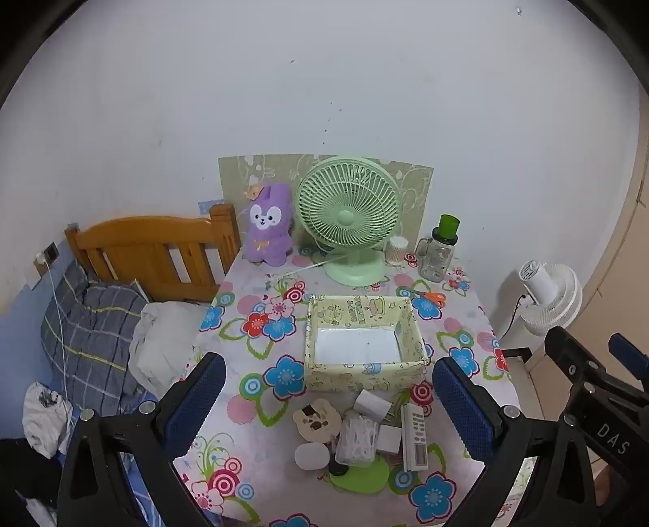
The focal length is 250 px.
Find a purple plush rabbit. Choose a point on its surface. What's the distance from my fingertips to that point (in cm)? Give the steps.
Where the fingertips would meet: pixel (327, 348), depth ≈ 13.1 cm
Purple plush rabbit: pixel (269, 244), depth ≈ 65.0 cm
Forward = object depth − fingertip depth = 65.0 − 13.1 = 51.9 cm
Right of the fingertips ≈ -15.6 cm
Down from the fingertips ≈ -14.0 cm
Straight-line distance = √(forward² + right² + down²) = √(51.9² + (-15.6)² + (-14.0)²) = 56.0 cm
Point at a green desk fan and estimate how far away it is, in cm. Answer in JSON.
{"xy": [348, 202], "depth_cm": 44.9}
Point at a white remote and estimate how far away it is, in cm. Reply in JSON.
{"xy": [415, 450], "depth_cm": 30.8}
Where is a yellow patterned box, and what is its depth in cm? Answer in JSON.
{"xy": [366, 343], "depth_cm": 49.9}
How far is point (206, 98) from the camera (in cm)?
46.4
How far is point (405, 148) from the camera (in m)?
0.565
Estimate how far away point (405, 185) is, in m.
0.636
